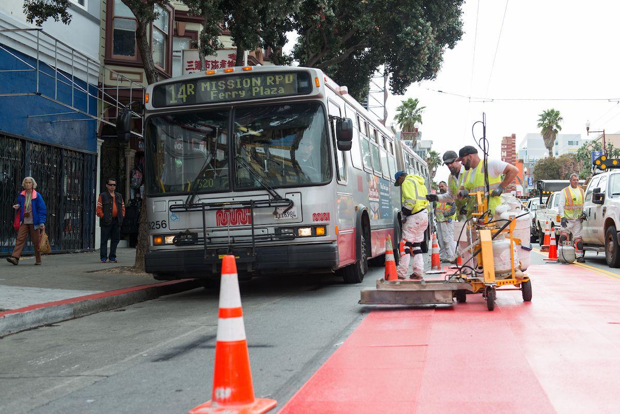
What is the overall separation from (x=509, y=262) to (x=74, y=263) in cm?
997

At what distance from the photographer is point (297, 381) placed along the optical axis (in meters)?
4.84

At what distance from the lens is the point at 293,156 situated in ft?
31.5

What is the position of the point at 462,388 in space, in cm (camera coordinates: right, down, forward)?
(97, 116, 448)

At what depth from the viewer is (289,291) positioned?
1089cm

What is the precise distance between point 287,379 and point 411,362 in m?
1.00

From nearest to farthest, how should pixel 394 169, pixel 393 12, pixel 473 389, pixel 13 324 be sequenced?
pixel 473 389 < pixel 13 324 < pixel 394 169 < pixel 393 12

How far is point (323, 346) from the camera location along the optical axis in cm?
614

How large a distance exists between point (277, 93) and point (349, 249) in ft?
8.48

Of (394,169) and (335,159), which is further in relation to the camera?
(394,169)

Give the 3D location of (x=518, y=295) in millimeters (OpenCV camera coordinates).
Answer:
(2764, 1171, 9305)

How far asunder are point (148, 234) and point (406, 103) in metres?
66.6

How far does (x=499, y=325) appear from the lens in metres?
6.82

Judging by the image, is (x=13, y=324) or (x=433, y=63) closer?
(x=13, y=324)

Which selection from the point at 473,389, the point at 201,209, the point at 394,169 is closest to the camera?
the point at 473,389

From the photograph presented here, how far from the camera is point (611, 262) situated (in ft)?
49.3

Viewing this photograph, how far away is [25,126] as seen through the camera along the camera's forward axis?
15.8 meters

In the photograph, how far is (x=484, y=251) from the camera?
7707 millimetres

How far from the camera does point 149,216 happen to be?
10023 millimetres

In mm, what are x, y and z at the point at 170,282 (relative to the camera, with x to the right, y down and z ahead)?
(-2321, 1266, 11695)

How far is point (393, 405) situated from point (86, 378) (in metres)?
2.41

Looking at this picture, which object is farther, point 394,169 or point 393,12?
point 393,12

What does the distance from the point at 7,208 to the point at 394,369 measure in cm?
1246
